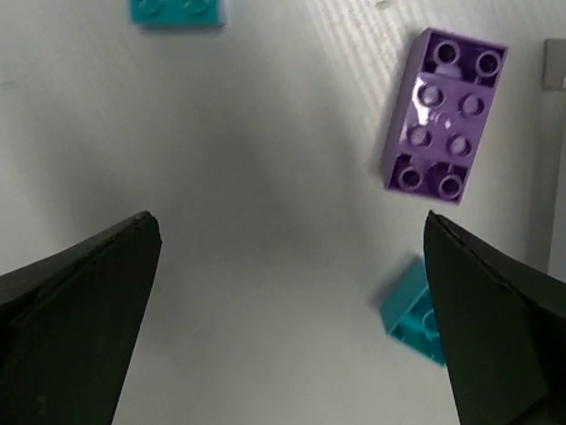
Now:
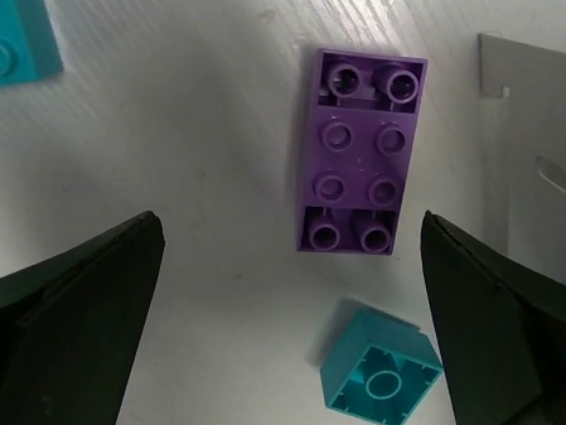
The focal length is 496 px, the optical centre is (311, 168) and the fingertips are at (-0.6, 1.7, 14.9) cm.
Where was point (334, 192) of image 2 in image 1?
[423, 142]
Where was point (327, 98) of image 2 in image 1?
[428, 66]
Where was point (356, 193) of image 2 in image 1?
[439, 145]
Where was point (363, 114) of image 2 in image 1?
[454, 82]
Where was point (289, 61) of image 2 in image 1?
[396, 39]
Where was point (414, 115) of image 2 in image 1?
[492, 89]
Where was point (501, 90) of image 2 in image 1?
[561, 81]
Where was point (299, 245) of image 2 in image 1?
[388, 183]
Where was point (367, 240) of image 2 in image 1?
[443, 186]
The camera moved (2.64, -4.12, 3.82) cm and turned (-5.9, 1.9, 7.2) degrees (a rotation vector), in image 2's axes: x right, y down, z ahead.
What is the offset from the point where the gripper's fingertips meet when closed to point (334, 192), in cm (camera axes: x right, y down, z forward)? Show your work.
In image 1: (423, 142)
Lens distortion: small
With the camera's turn undone = (423, 142) rotated by (5.9, -1.9, -7.2) degrees = (400, 78)
Parallax in y = 78 − 192 = -114 px
Pixels from centre = 78 − 168 = -90 px
Depth = (focal length × move down − pixels from centre × move ahead) ÷ parallax = (496 × (-4.12) − (-90) × 3.82) ÷ (-114) = (-2043.52 − (-343.8)) ÷ (-114) = -1699.72 ÷ (-114) = 14.9 cm
Right of the camera = (x − centre x) × depth ÷ focal length = (334 − 311) × 14.9 ÷ 496 = 0.7 cm
Down from the camera = (y − centre y) × depth ÷ focal length = (192 − 168) × 14.9 ÷ 496 = 0.7 cm
Offset = (right, down, depth) − fingertips = (0.7, 0.7, 14.9) − (-0.6, 1.7, 14.9) = (1.3, -1.0, 0.0) cm
Between the fingers? maybe
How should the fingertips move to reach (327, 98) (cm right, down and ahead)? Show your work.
In image 1: (428, 66)
Lens distortion: small
With the camera's turn undone = (428, 66) rotated by (5.9, -1.9, -7.2) degrees = (397, -1)
Parallax in y = -1 − 98 = -99 px
Pixels from centre = -1 − 168 = -169 px
Depth = (focal length × move down − pixels from centre × move ahead) ÷ parallax = (496 × (-4.12) − (-169) × 3.82) ÷ (-99) = (-2043.52 − (-645.58)) ÷ (-99) = -1397.94 ÷ (-99) = 14.1 cm
Right of the camera = (x − centre x) × depth ÷ focal length = (327 − 311) × 14.1 ÷ 496 = 0.5 cm
Down from the camera = (y − centre y) × depth ÷ focal length = (98 − 168) × 14.1 ÷ 496 = -2.0 cm
Offset = (right, down, depth) − fingertips = (0.5, -2.0, 14.1) − (-0.6, 1.7, 14.9) = (1.1, -3.7, -0.8) cm
Between the fingers? no
